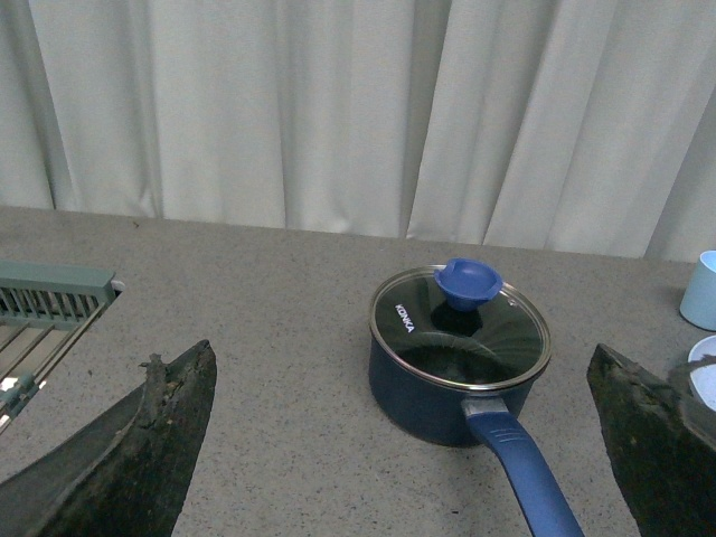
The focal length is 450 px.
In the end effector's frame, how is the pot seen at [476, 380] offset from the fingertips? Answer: Right by 84 millimetres, then down by 184 millimetres, then forward by 187 millimetres.
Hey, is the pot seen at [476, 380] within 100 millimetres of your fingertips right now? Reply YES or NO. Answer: NO.
